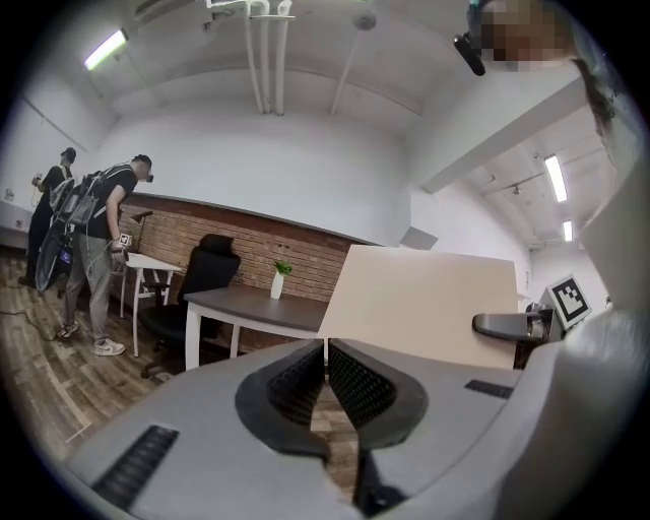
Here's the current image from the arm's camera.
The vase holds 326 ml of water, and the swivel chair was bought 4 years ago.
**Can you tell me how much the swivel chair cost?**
No, I can't tell its price.

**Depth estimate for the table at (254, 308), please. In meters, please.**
Roughly 0.72 meters from the viewpoint.

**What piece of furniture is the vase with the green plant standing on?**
Table

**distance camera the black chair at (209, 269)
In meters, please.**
The black chair at (209, 269) sits about 1.18 meters away.

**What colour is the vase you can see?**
White

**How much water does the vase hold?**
326 ml

